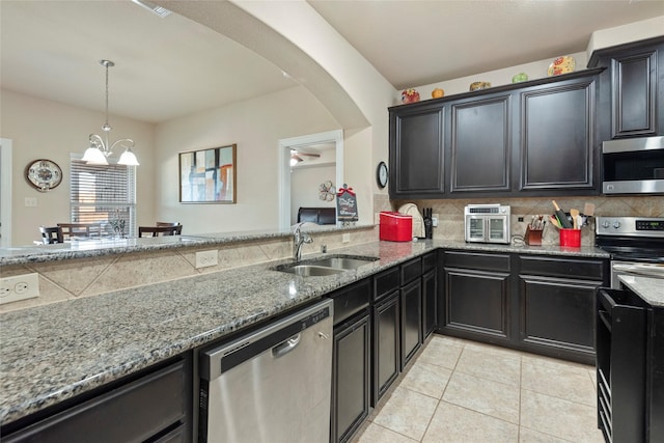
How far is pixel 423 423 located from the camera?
5.80 ft

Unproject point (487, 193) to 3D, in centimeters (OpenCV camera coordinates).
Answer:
(150, -27, 295)

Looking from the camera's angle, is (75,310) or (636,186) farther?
(636,186)

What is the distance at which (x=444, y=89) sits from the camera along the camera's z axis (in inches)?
134

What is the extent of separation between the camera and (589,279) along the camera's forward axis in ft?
7.64

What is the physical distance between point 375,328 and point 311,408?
614 mm

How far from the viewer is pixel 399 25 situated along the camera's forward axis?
243 cm

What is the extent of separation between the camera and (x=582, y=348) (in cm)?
235

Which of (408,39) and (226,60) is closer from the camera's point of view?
(408,39)

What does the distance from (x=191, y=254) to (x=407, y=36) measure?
2.43m

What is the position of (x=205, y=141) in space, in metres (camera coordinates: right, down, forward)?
(-1.93, -1.22, 4.68)

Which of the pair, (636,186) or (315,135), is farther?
(315,135)

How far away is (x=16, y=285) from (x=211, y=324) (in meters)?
0.69

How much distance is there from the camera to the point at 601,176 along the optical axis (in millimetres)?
2486

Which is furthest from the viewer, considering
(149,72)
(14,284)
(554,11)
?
(149,72)

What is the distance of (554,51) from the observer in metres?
2.79

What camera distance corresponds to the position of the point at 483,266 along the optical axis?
2682 mm

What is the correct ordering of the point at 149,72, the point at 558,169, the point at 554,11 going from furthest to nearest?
the point at 149,72 > the point at 558,169 > the point at 554,11

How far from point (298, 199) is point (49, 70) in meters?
4.96

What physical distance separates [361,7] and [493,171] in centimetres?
185

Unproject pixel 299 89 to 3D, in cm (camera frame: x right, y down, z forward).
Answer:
(-40, -160, 371)

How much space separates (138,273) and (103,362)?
714 millimetres

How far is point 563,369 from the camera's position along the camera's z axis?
2.34 meters
